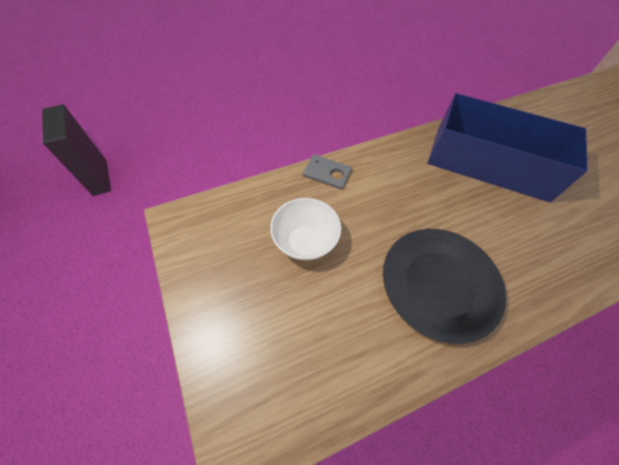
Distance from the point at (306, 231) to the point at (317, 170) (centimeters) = 16.8
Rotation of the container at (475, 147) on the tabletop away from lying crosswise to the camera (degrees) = 23
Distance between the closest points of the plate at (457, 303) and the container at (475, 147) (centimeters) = 19.0
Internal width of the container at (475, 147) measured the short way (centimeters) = 13.7
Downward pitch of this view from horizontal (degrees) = 60
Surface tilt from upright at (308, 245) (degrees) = 90
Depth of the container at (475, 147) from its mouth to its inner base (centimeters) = 11.3
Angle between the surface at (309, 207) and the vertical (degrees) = 26
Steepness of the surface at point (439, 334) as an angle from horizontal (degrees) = 14
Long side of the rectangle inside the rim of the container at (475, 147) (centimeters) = 29.7
